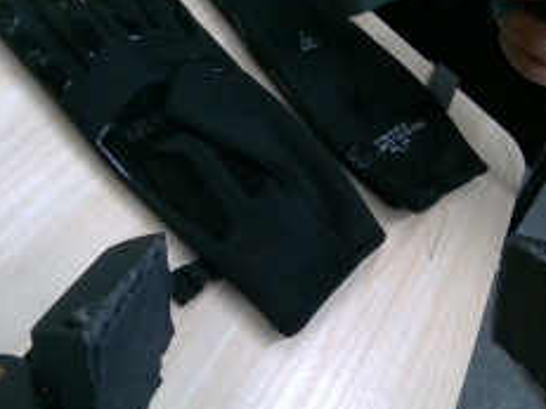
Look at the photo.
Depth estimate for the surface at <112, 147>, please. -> The depth is 20.8 centimeters.
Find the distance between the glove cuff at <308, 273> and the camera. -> Around 21.3 centimeters.
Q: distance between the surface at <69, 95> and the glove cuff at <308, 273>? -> That's roughly 12.1 centimeters.
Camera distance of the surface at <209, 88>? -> Looks like 23.9 centimeters.
